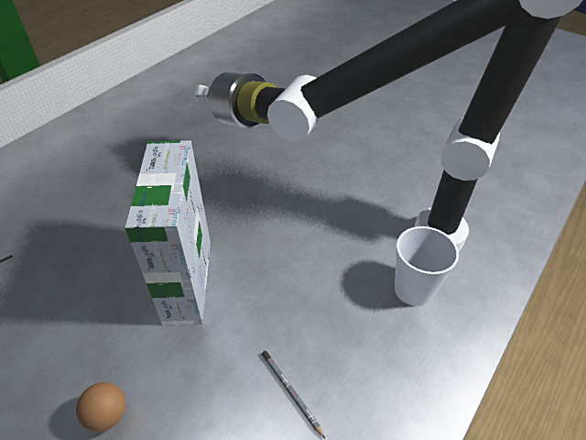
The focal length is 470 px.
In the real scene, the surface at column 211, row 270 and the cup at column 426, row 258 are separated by thirty-four centimetres, point to point.
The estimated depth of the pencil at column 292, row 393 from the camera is sixty-one centimetres.
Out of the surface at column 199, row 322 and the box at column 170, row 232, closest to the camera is the box at column 170, row 232.
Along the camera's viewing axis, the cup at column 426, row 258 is seventy-one centimetres out.
